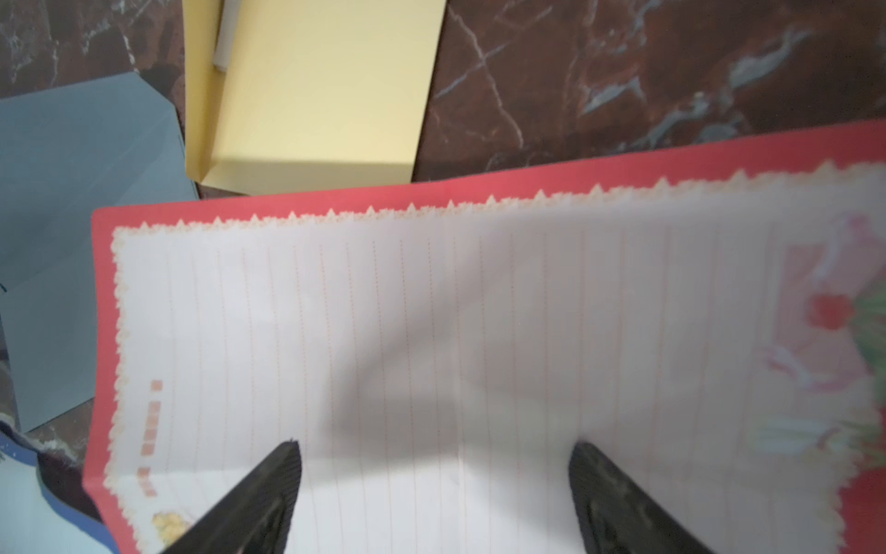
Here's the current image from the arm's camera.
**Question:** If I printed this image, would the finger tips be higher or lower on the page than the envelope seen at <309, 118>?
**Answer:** Lower

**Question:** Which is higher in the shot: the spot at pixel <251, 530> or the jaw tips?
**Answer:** The jaw tips

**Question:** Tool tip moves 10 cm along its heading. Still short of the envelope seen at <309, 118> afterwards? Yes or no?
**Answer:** No

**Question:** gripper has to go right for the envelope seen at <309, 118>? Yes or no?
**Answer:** No

